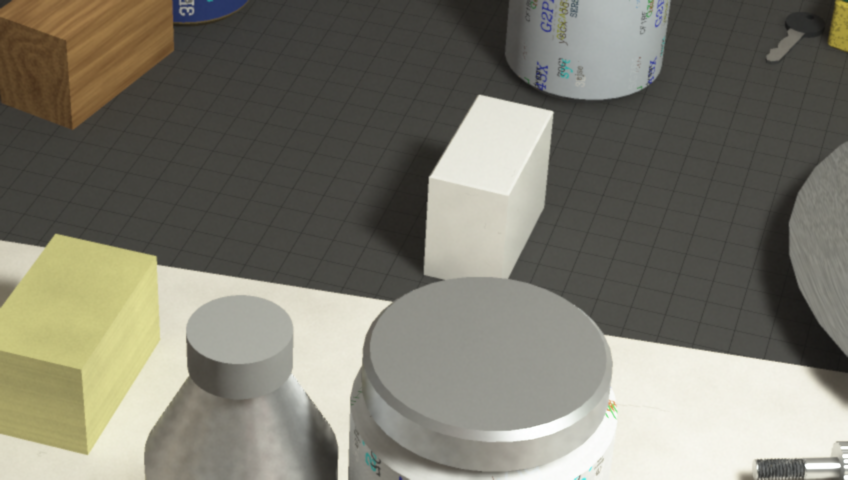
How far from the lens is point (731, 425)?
2.559 ft

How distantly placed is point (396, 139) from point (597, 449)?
1.208 ft

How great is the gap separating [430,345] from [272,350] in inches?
1.77

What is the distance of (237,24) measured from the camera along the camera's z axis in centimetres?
99.4

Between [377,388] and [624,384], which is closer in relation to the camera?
[377,388]

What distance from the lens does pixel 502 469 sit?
0.557m

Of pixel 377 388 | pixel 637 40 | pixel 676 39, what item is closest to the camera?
pixel 377 388

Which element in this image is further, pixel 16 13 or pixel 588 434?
pixel 16 13

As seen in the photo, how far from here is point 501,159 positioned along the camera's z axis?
32.47 inches

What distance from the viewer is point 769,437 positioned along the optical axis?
77.6cm

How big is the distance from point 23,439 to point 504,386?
0.847 ft

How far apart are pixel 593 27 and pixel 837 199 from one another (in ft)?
0.448

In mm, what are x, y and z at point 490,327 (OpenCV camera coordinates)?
(19, 25, 586)

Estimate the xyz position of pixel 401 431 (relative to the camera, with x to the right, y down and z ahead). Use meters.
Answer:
(-0.006, 0.052, 0.561)

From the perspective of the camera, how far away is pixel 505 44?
99.0 centimetres

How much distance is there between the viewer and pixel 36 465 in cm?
74.7

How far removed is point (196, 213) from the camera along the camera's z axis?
0.872 m
